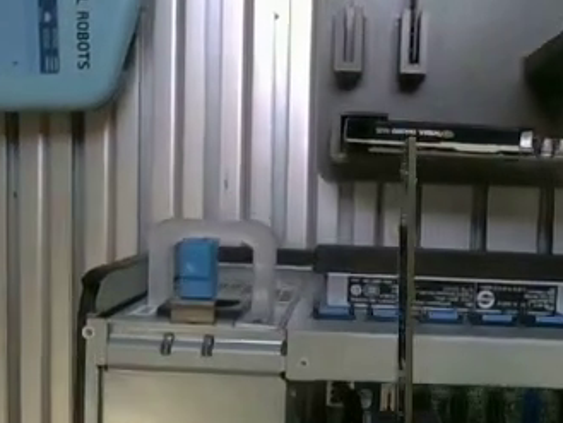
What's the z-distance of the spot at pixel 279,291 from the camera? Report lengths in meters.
Maybe 0.317 m.
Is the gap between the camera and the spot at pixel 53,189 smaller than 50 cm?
yes
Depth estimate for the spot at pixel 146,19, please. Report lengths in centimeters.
Close to 40.7 cm.
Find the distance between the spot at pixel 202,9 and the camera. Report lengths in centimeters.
Depth: 40.4 cm.
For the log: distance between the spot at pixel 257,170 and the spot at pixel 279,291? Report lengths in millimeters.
Close to 107 mm.
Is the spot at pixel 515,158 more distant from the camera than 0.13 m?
yes
